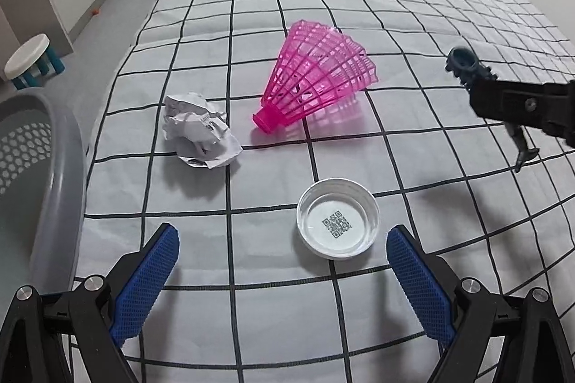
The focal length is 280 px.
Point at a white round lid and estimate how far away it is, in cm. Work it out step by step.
Pixel: (337, 214)
Edges: (296, 218), (379, 218)
Size in pixels = 379 - 296 = 83 px
True size ≈ 4.1 cm
Depth = focal length · true size / size in pixels = 280 · 4.1 / 83 = 13.8 cm
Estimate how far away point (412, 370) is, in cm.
8.9
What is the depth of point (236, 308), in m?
0.110
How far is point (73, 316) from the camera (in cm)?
4.8
